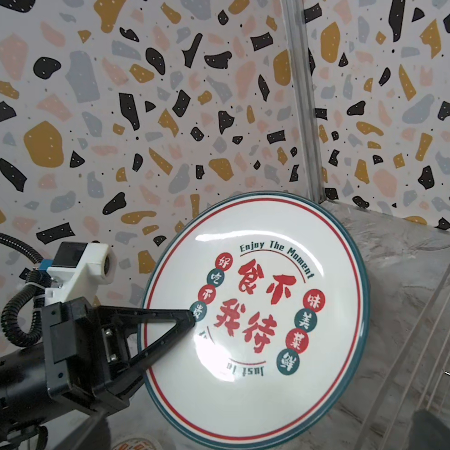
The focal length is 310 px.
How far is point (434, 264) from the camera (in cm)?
51.0
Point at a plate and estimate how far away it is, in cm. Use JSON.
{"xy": [263, 267], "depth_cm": 27.4}
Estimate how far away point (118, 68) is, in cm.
52.8
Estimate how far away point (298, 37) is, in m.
0.671
